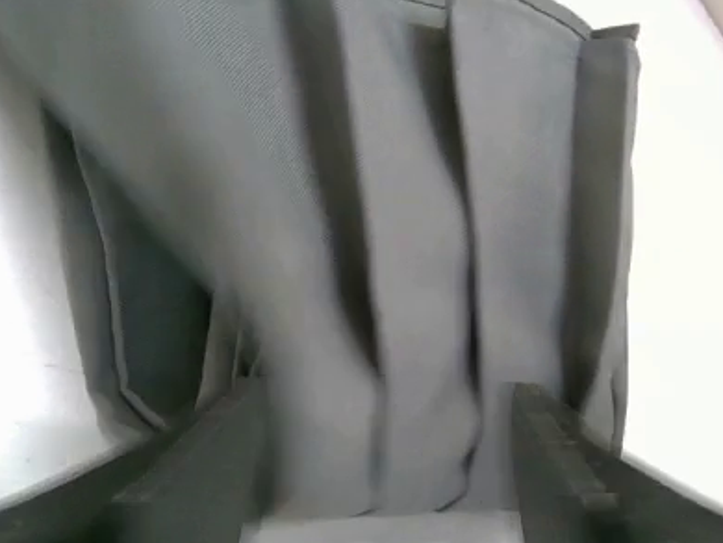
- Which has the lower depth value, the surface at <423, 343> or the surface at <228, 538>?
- the surface at <228, 538>
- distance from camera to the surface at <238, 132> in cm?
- 19.3 centimetres
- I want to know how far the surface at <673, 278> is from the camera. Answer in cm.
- 52.4 centimetres
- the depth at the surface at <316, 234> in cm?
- 20.3 centimetres
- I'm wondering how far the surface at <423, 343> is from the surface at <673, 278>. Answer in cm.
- 39.0 centimetres
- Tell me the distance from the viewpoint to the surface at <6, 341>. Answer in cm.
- 18.9 centimetres
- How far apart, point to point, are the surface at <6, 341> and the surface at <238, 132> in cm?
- 7.9 centimetres
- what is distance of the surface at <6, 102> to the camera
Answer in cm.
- 20.2 centimetres
